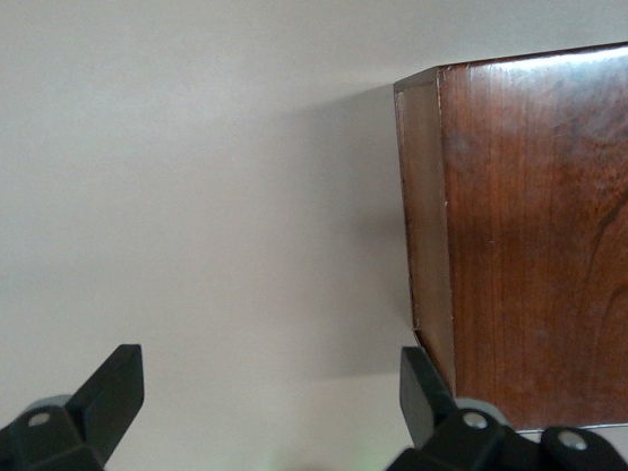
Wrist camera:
The alignment correction needed for the block in the end effector's frame is 20 cm to the right and 9 cm up.
Ignoring sideways offset, the block is ahead of the fingertips along the approach axis by 21 cm.
